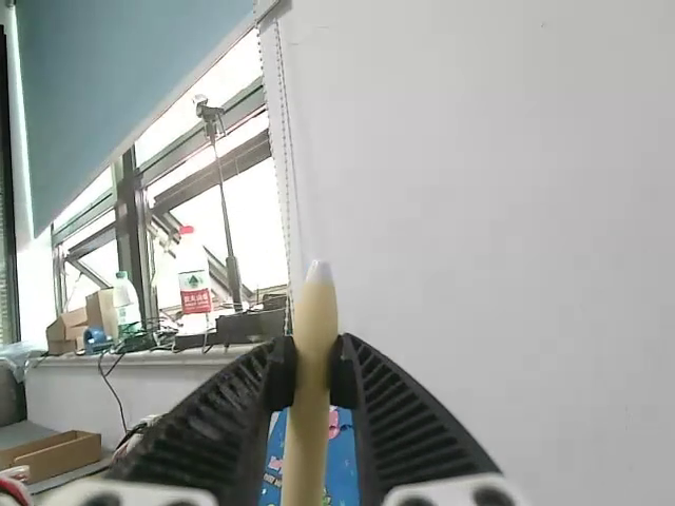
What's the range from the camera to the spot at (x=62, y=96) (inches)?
47.2
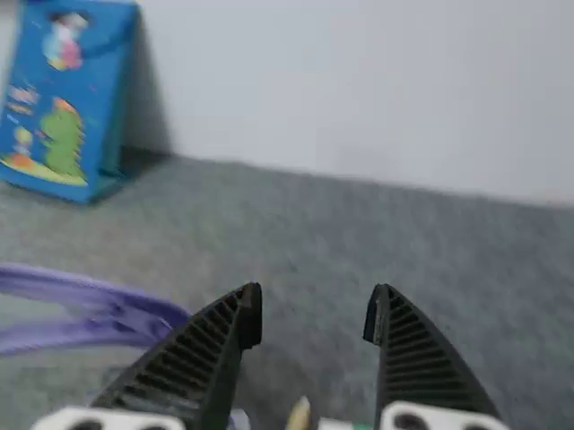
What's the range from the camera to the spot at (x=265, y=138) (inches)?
20.6
